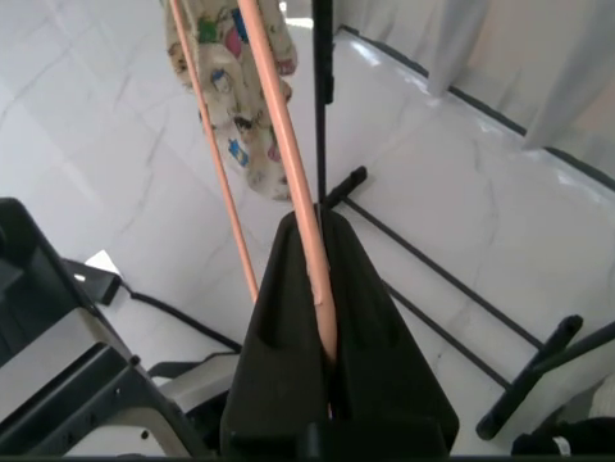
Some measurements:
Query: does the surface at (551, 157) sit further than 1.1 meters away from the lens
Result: yes
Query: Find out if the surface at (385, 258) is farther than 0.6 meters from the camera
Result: yes
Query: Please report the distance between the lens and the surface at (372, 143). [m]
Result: about 1.48 meters
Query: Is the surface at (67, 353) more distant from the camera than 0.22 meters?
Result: yes
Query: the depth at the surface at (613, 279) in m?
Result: about 1.20 meters
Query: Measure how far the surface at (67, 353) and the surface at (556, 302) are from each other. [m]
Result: about 1.21 meters
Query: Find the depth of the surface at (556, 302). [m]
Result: about 1.17 meters
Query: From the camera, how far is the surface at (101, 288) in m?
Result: about 1.17 meters
